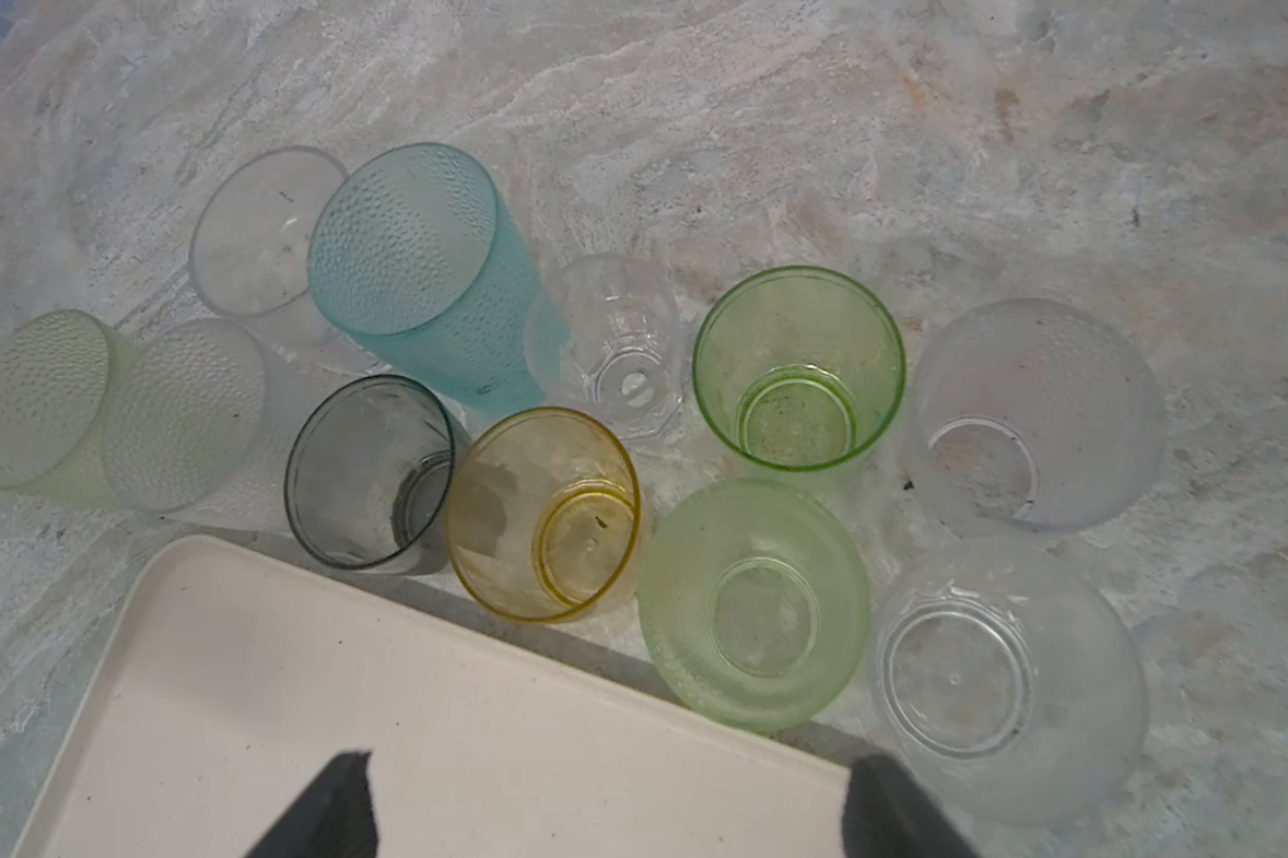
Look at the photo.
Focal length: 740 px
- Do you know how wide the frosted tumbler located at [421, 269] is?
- 3.5 inches
